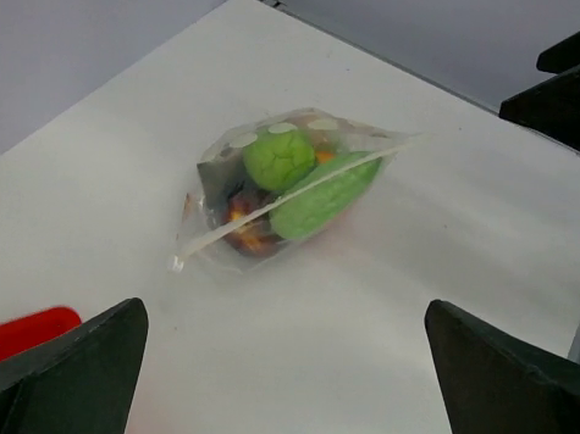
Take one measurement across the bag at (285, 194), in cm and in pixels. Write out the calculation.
Actual size ~ 13.2 cm
Endpoints: (249, 124), (308, 238)
Size in pixels = sqrt((308 - 249)**2 + (238 - 124)**2) = 128 px
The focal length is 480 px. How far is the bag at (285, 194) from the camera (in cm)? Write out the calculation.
Distance from the camera = focal length * actual size / size in pixels = 480 * 13.2 / 128 = 49.5 cm
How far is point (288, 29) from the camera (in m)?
0.782
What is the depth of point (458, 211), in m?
0.615
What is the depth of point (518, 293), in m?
0.558
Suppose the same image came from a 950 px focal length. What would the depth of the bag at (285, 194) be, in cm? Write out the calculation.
Distance from the camera = focal length * actual size / size in pixels = 950 * 13.2 / 128 = 98.0 cm
